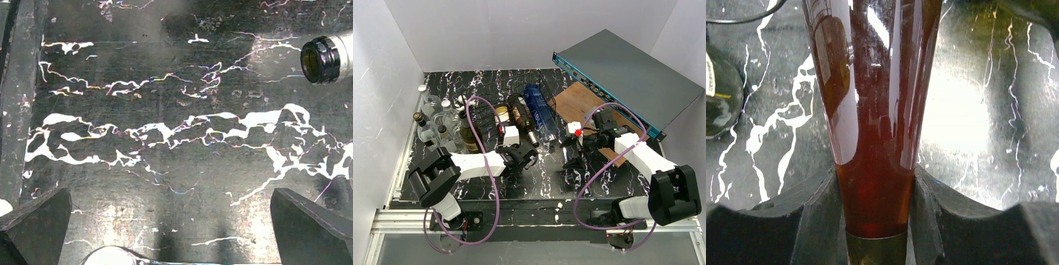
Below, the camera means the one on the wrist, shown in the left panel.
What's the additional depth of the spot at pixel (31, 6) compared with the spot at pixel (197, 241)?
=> about 79 millimeters
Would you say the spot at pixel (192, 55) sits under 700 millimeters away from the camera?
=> yes
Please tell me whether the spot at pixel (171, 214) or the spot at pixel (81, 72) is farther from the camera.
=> the spot at pixel (81, 72)
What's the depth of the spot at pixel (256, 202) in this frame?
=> about 256 millimeters
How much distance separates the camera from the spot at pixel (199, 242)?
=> about 250 millimeters
